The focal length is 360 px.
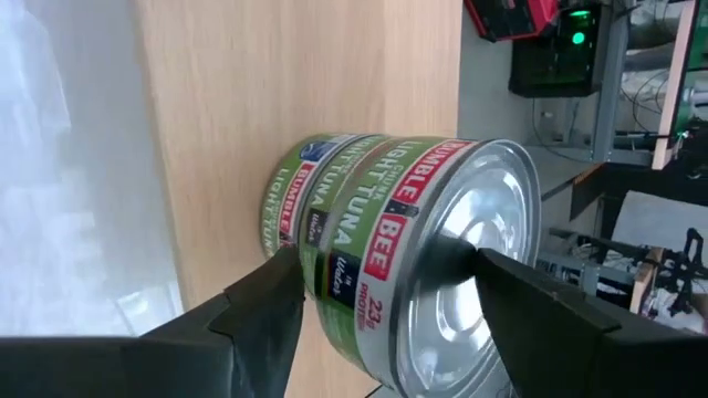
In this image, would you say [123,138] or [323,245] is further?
[123,138]

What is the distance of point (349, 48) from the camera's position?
0.178 m

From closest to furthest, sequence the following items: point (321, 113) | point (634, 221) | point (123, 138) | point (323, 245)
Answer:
point (323, 245)
point (321, 113)
point (123, 138)
point (634, 221)

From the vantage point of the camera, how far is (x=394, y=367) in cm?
9.9

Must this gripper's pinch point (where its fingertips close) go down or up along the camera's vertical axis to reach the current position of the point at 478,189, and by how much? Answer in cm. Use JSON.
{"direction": "up", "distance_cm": 2.2}

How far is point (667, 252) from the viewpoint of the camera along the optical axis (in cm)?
296.2

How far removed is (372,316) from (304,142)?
93 millimetres

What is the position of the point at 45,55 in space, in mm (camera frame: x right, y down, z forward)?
(-186, -86, 211)

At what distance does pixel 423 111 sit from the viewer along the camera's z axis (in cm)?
22.8

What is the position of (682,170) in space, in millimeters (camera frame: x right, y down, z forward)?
(2300, -218, 2532)

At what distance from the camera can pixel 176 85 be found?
5.13 inches

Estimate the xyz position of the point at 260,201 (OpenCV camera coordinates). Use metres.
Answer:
(-0.045, 0.000, 0.163)

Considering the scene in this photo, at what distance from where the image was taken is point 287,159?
16.0 centimetres

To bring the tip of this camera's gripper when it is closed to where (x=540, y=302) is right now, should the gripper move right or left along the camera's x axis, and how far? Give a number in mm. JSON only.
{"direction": "right", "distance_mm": 27}

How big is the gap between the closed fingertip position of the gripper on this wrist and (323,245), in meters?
0.024

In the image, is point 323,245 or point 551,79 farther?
point 551,79

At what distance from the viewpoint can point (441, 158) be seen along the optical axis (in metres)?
0.107

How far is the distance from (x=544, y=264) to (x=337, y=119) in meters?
3.799

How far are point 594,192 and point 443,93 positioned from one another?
4.494m

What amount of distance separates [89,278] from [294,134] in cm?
19.6

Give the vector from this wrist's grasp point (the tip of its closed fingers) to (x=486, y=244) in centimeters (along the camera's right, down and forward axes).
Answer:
(3.1, -0.4, 0.8)

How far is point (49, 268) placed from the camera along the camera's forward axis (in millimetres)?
230

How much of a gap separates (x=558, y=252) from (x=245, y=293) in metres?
4.027

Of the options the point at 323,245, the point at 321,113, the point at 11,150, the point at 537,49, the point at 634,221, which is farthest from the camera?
the point at 634,221

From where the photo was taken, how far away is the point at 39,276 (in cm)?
22.8

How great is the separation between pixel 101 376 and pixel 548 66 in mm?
2640

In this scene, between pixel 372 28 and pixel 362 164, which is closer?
pixel 362 164
